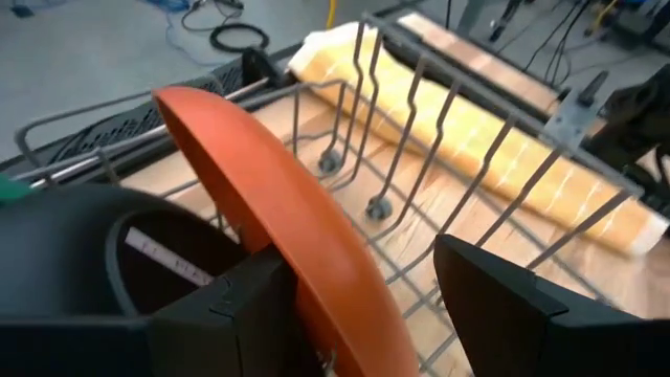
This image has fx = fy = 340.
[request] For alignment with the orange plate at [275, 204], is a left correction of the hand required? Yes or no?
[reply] yes
